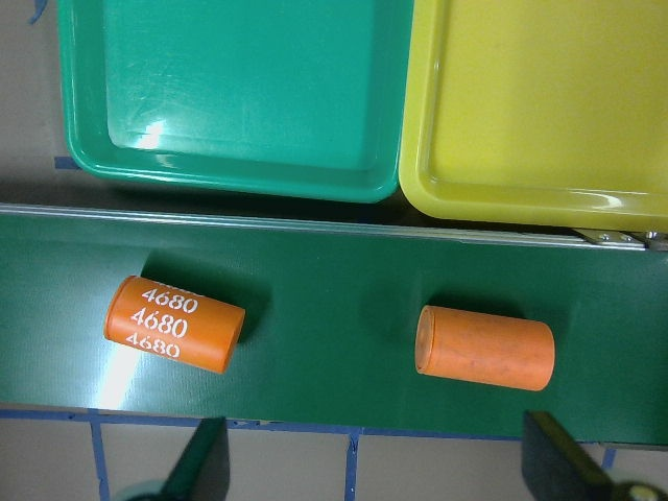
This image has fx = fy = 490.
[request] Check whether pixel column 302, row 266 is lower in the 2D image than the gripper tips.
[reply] No.
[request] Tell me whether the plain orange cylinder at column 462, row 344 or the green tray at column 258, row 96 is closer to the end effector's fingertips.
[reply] The plain orange cylinder sits closer.
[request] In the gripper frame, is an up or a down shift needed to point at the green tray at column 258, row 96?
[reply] It's up in the gripper's frame.
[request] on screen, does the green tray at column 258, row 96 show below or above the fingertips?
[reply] The green tray at column 258, row 96 appears above the fingertips in the picture.
